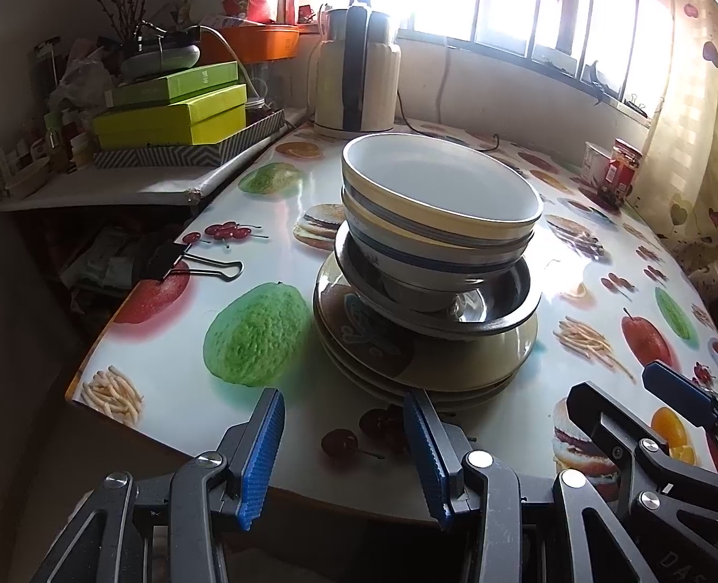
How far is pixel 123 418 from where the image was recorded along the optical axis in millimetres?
150

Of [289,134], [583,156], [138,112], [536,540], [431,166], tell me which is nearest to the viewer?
[536,540]

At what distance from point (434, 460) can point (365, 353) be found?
9.5 cm

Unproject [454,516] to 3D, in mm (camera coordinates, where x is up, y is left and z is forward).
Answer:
(-51, -23, 60)

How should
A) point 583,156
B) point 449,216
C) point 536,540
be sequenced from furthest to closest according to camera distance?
point 583,156 > point 449,216 > point 536,540

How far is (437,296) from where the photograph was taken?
17.2 centimetres

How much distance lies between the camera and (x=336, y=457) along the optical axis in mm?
156

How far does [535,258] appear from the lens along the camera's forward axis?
1.004ft

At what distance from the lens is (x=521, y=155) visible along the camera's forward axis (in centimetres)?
59.9

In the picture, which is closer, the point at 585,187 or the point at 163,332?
the point at 163,332

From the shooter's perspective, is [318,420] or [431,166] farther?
[431,166]

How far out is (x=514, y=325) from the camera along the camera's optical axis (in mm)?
154

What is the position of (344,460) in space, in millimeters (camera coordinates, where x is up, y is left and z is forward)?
(-89, 7, 156)

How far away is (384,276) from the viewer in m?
0.17

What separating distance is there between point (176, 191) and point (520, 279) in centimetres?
39.4

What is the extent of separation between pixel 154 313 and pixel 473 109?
0.76m

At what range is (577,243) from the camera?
1.139ft

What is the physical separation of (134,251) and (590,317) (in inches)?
31.36

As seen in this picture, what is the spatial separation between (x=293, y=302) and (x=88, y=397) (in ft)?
0.55

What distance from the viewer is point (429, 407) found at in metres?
0.10

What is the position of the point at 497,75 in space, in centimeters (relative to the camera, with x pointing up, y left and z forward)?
(50.5, -32.6, 58.6)

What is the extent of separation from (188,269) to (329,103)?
38.5 cm

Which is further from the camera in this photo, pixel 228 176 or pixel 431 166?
pixel 228 176
